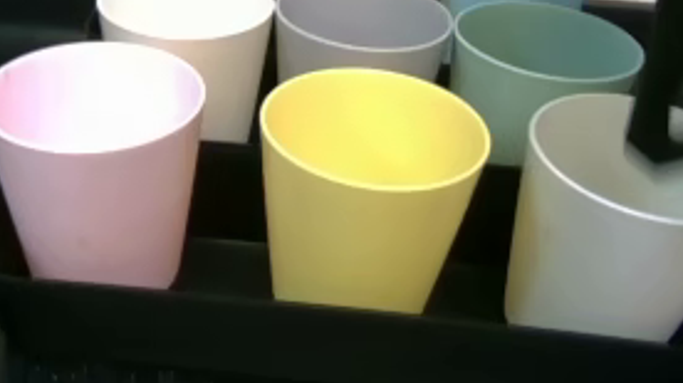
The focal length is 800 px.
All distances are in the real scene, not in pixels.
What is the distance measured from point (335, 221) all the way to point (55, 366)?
0.12 m

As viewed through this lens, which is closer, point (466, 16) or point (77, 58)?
point (77, 58)

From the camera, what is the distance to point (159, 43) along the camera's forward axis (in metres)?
0.31

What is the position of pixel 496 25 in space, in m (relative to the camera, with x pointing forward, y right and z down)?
(0.358, 0.067, -0.073)

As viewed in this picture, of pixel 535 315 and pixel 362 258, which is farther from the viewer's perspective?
pixel 535 315

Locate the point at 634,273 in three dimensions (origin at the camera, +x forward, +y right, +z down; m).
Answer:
(0.252, 0.087, 0.024)

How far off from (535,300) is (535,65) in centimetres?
12.8

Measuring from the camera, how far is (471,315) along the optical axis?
1.066 ft

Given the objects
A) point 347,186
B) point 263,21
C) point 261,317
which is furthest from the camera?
point 263,21

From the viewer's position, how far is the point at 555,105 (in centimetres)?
28.1

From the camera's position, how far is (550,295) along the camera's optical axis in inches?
10.81

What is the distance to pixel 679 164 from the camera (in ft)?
0.78

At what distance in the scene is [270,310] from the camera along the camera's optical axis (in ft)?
0.85

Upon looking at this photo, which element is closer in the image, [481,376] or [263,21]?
[481,376]

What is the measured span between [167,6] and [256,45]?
5.5 centimetres

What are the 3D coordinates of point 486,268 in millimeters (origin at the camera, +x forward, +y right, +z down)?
(346, 60, 32)

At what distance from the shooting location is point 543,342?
267mm

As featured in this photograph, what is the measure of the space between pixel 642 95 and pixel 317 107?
107 millimetres

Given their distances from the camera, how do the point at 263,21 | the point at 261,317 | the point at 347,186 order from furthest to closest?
the point at 263,21 > the point at 261,317 > the point at 347,186

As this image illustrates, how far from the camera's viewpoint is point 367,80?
288 millimetres

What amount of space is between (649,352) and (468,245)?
0.09 meters

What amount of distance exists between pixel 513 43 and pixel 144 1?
166mm

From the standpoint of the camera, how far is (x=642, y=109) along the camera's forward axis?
232 mm
